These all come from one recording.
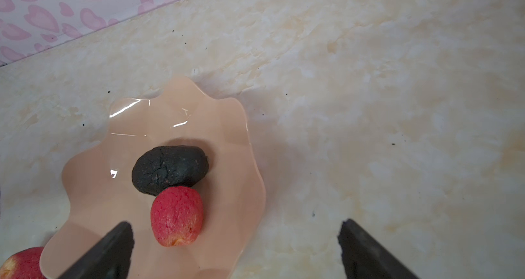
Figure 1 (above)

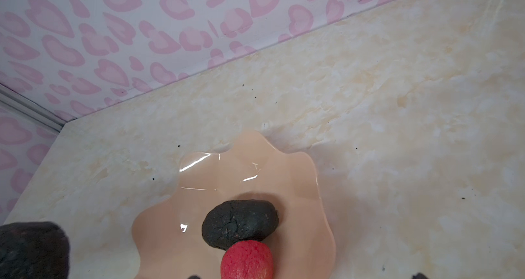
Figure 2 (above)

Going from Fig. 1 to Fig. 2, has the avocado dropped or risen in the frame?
dropped

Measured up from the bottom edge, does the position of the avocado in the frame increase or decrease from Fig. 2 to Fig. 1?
increase

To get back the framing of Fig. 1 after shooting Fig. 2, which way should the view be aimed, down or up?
down

